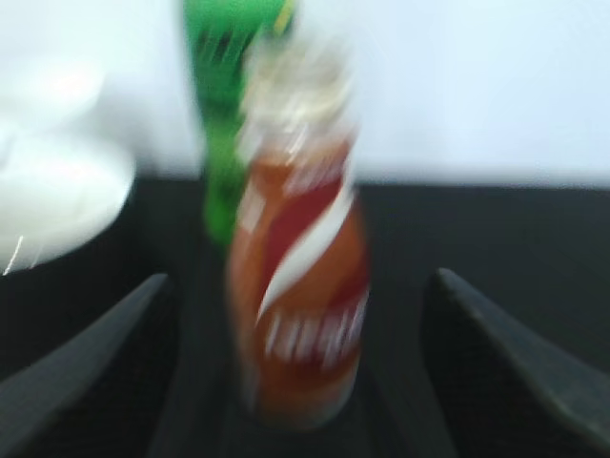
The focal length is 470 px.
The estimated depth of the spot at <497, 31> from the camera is 36 cm.
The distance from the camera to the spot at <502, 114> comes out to 41 cm.
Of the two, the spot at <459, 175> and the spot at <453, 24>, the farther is the spot at <459, 175>.
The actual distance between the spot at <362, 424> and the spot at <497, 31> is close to 30 cm.
